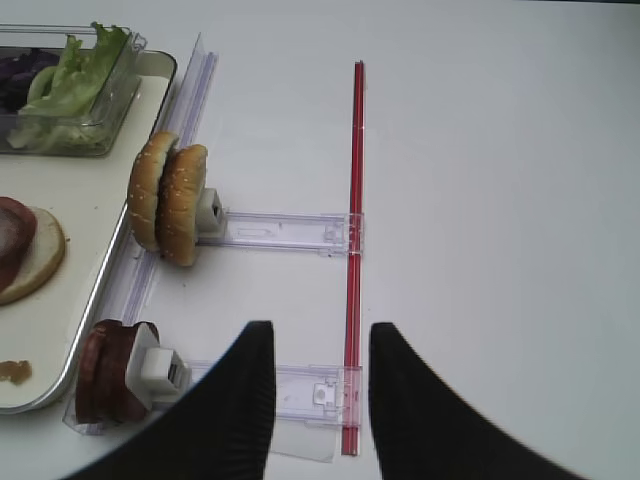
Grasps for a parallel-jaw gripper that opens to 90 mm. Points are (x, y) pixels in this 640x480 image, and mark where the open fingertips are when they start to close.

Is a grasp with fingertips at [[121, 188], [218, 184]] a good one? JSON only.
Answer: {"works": true}

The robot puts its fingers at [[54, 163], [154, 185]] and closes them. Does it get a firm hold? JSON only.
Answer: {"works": false, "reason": "finger_hits_object"}

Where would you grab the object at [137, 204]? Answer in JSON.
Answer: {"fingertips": [[123, 185], [217, 192]]}

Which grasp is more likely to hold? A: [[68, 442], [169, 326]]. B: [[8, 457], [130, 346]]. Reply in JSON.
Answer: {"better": "A", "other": "finger_hits_object"}

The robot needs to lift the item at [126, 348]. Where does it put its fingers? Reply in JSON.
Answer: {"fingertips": [[65, 441], [183, 335]]}

